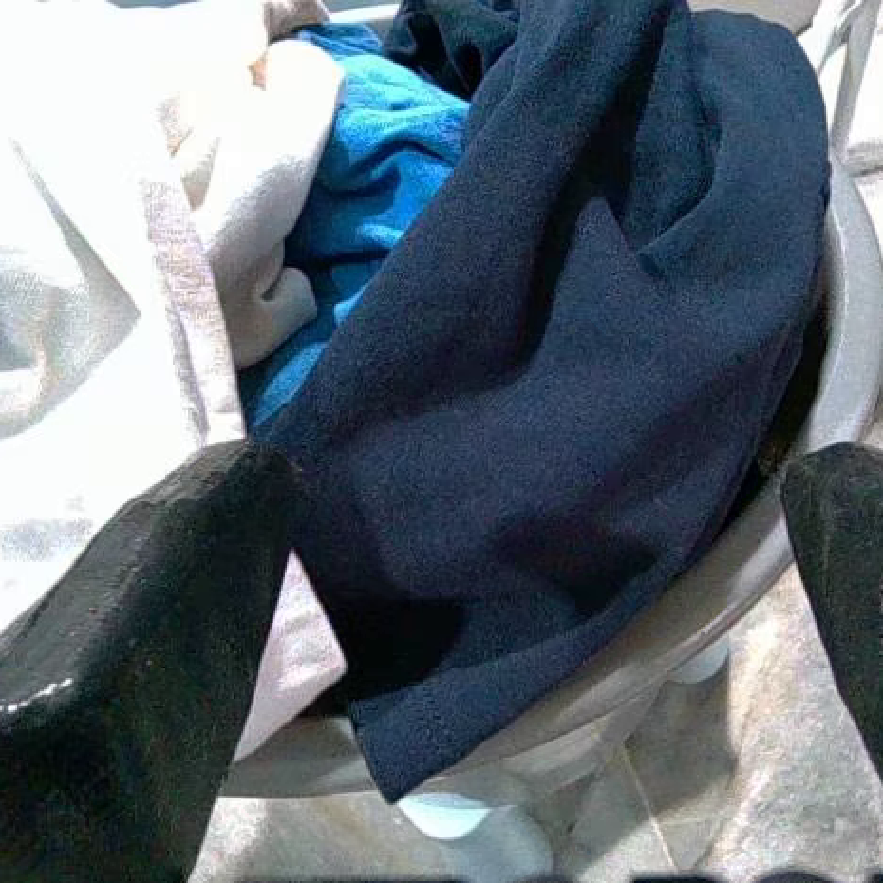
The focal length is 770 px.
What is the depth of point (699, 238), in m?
0.161
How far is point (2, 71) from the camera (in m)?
0.134
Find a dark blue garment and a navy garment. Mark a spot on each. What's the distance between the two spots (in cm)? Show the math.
Dark blue garment: at (390, 156), depth ≈ 16.7 cm
Navy garment: at (534, 416), depth ≈ 14.6 cm
Difference in the image plane ≈ 6.6 cm
Depth difference = 16.7 - 14.6 = 2.1 cm
Distance = √(difference in the image plane² + depth difference²) = √(6.6² + 2.1²) = 6.9 cm
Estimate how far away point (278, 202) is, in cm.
15.4
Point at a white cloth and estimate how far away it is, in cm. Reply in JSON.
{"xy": [111, 162], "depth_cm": 13.0}
